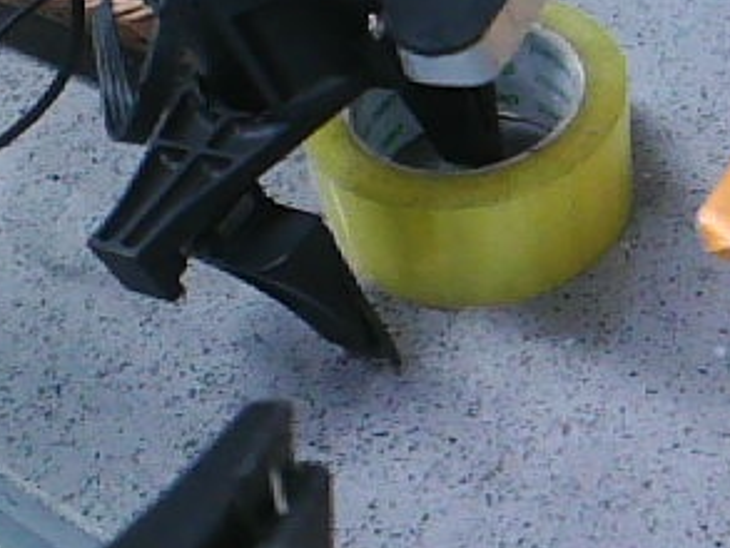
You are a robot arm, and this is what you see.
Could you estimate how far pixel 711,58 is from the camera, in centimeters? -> 46.0 centimeters
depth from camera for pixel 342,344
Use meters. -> 0.388 meters
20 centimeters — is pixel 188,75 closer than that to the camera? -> Nope
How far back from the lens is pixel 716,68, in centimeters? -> 45.6 centimeters
